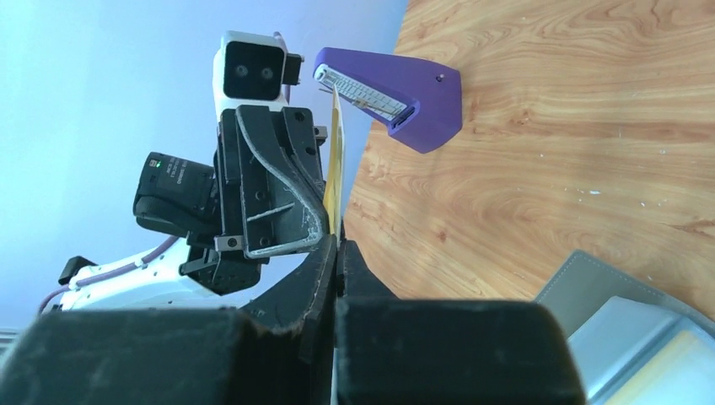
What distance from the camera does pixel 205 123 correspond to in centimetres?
71.6

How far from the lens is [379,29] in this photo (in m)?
0.79

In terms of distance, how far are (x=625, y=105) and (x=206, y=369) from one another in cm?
36.7

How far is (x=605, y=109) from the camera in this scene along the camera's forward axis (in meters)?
0.31

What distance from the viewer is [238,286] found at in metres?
0.36

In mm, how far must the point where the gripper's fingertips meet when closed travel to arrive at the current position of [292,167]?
81

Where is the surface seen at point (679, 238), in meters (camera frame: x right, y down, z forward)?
(0.221, 0.026, 0.243)

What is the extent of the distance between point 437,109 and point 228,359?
483mm

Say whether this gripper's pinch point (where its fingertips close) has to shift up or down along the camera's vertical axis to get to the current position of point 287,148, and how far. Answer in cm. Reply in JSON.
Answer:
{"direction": "up", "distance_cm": 5.2}

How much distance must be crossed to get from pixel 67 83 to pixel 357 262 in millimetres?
759

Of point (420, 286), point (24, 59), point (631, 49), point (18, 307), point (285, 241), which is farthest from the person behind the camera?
point (18, 307)

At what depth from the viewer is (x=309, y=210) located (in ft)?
0.60

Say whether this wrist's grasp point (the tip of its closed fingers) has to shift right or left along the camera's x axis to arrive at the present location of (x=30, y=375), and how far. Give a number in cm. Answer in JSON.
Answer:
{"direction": "left", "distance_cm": 2.1}

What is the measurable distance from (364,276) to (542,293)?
0.687 ft

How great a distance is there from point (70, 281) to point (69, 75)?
413mm

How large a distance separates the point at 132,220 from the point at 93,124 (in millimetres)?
192

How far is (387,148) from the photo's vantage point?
0.68 metres

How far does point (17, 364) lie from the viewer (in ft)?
0.10

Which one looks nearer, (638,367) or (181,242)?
(638,367)

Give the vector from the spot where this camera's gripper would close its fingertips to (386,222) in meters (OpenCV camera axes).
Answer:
(0.061, 0.019, 0.465)

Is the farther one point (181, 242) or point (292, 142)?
point (181, 242)

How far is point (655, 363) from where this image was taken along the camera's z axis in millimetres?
229

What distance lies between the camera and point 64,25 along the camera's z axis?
24.07 inches

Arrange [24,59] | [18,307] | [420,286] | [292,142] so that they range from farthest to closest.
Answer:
1. [18,307]
2. [24,59]
3. [420,286]
4. [292,142]

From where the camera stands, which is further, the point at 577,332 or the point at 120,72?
the point at 120,72

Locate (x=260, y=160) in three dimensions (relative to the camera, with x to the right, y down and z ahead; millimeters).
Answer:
(-56, -24, 217)

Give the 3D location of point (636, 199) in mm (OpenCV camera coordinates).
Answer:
(214, -1, 272)
